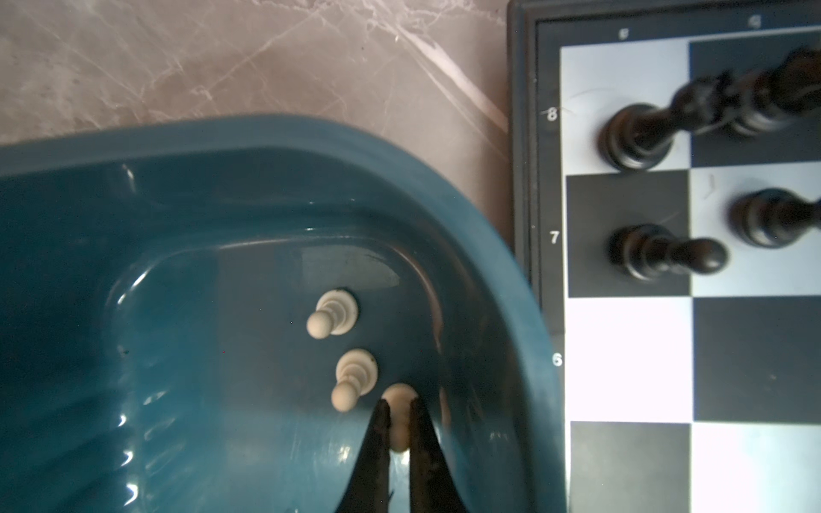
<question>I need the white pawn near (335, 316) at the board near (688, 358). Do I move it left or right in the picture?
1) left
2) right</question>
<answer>2</answer>
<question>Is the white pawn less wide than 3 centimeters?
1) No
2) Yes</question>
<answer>2</answer>
